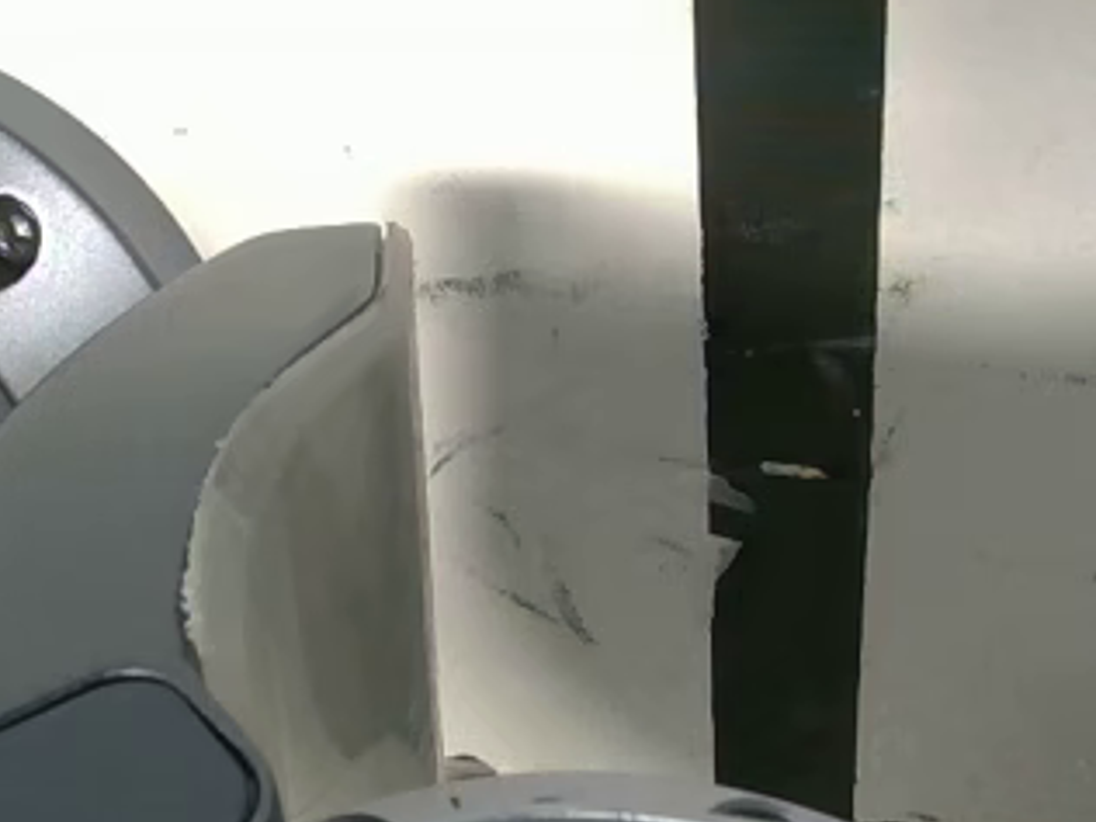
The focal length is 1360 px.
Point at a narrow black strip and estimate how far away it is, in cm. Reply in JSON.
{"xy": [792, 227], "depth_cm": 15.6}
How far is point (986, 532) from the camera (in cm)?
16.7
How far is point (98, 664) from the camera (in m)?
0.075
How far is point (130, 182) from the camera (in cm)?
18.2
